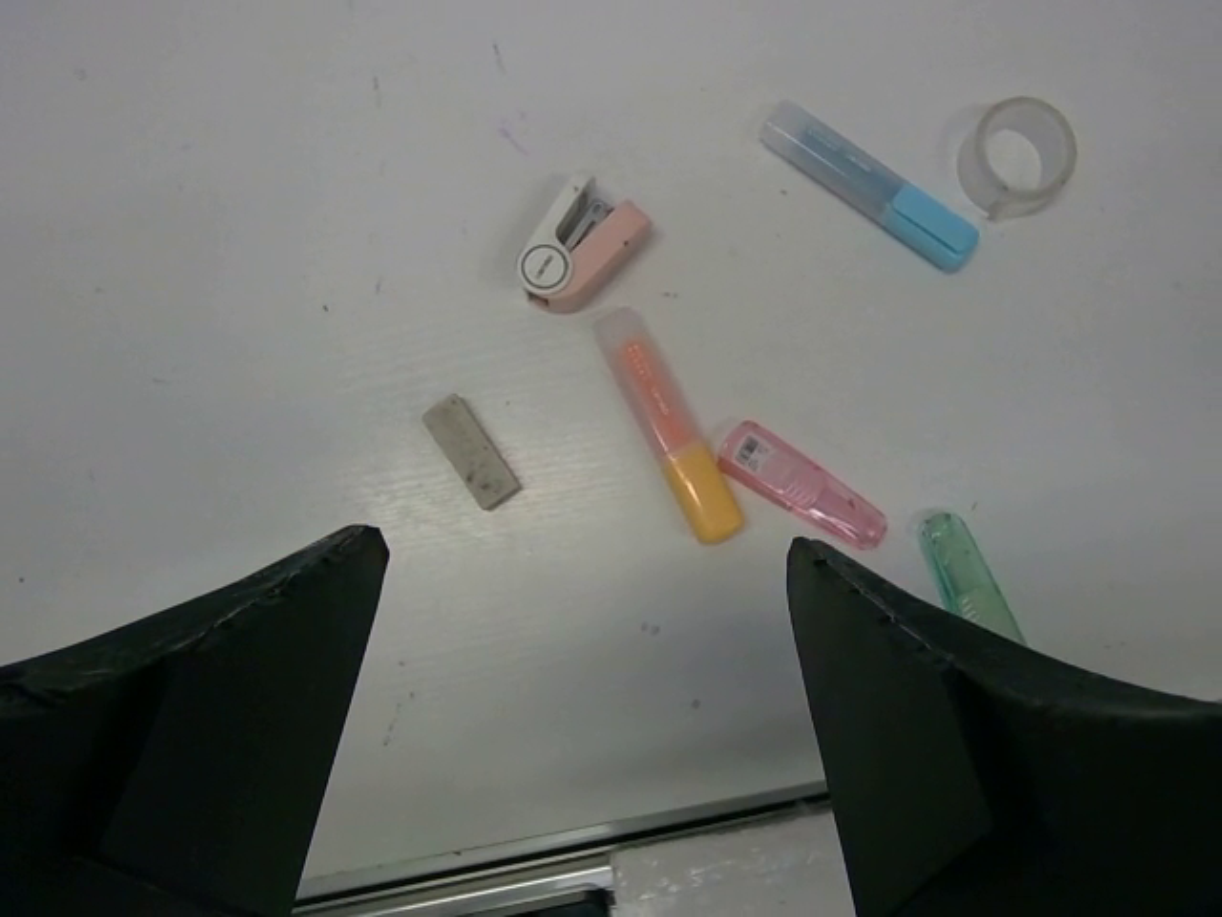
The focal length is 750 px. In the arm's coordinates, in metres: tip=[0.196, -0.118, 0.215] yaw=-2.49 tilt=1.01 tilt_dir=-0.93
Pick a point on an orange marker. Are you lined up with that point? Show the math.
Orange marker: pixel (646, 383)
Spot straight below the gripper: (592, 557)
Error right in the picture ≈ 0.023 m
Error up in the picture ≈ 0.080 m
Picture right, in the arm's axes = (cos(yaw), sin(yaw)) = (cos(-2.49), sin(-2.49)) = (-0.795, -0.606)
Picture up, in the arm's axes = (-sin(yaw), cos(yaw)) = (0.606, -0.795)
Move = error right × picture right + error up × picture up = 0.023 × (-0.795, -0.606) + 0.080 × (0.606, -0.795) = (0.030, -0.078) m
New position = tip + move = (0.196, -0.118) + (0.030, -0.078) = (0.226, -0.196) m
Length of the move = √(0.030² + (-0.078)²) = 0.084 m
Lined up (within 0.02 m)? 0.084 ≥ 0.02, so no
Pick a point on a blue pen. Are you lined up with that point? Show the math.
Blue pen: pixel (795, 134)
Spot straight below the gripper: (592, 557)
Error right in the picture ≈ 0.095 m
Error up in the picture ≈ 0.204 m
Picture right, in the arm's axes = (cos(yaw), sin(yaw)) = (cos(-2.49), sin(-2.49)) = (-0.795, -0.606)
Picture up, in the arm's axes = (-sin(yaw), cos(yaw)) = (0.606, -0.795)
Move = error right × picture right + error up × picture up = 0.095 × (-0.795, -0.606) + 0.204 × (0.606, -0.795) = (0.048, -0.220) m
New position = tip + move = (0.196, -0.118) + (0.048, -0.220) = (0.244, -0.338) m
Length of the move = √(0.048² + (-0.220)²) = 0.225 m
Lined up (within 0.02 m)? 0.225 ≥ 0.02, so no
